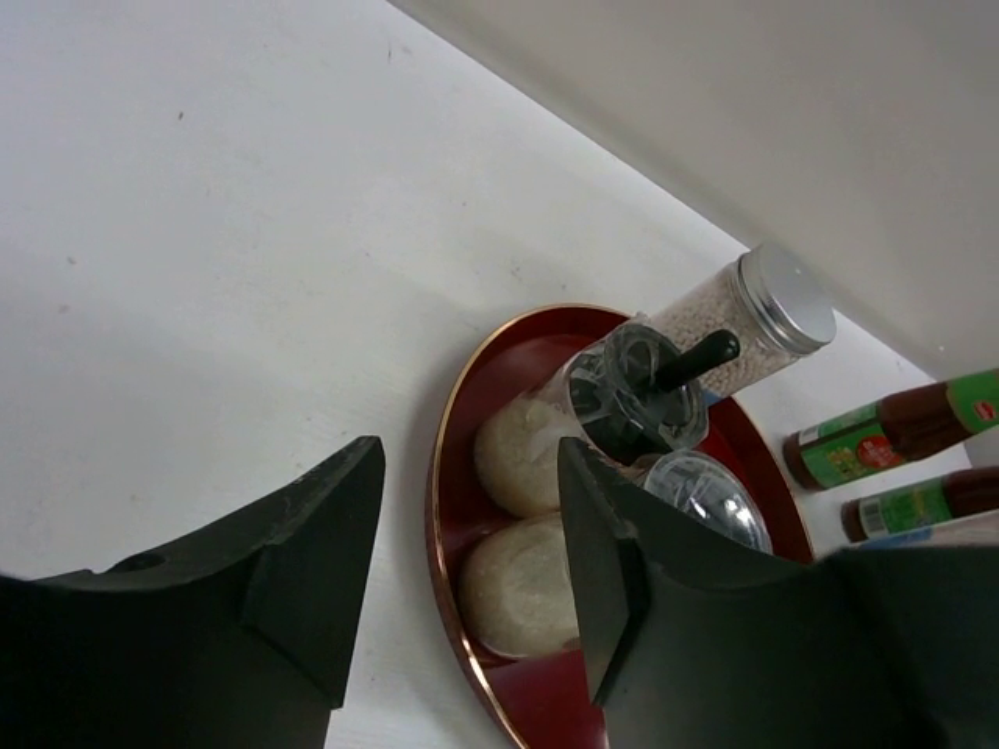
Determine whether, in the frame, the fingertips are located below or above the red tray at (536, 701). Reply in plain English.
The fingertips appear above the red tray at (536, 701) in the frame.

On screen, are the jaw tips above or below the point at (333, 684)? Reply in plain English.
In the photo, the jaw tips are above the point at (333, 684).

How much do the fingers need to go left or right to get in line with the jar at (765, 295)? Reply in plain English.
The left/right gap between the gripper fingers and the jar at (765, 295) measures 0.131 meters to the right.

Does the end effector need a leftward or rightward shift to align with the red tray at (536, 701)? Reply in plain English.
The lateral correction needed for the red tray is to the right.

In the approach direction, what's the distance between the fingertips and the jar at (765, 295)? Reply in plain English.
The gripper's remaining advance to be level with the jar at (765, 295) is 0.123 meters.

